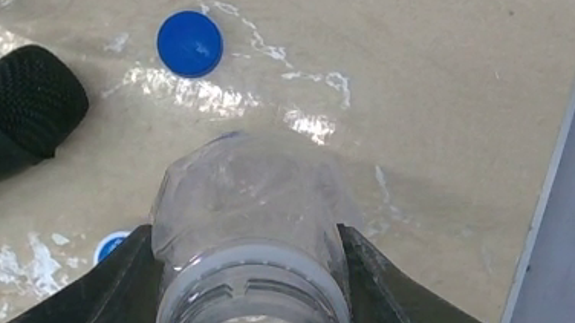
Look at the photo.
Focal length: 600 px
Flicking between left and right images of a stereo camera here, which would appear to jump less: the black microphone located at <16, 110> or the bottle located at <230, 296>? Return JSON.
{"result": "the black microphone"}
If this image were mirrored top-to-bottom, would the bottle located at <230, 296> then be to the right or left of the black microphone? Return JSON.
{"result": "right"}
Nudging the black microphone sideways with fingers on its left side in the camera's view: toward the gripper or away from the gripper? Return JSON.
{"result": "toward the gripper"}
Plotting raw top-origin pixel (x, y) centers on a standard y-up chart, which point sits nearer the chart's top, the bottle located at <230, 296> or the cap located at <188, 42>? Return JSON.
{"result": "the bottle"}
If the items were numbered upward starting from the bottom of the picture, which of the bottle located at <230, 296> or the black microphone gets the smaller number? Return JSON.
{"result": "the bottle"}
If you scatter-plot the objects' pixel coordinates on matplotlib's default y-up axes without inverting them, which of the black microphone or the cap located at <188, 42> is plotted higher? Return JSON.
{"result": "the black microphone"}
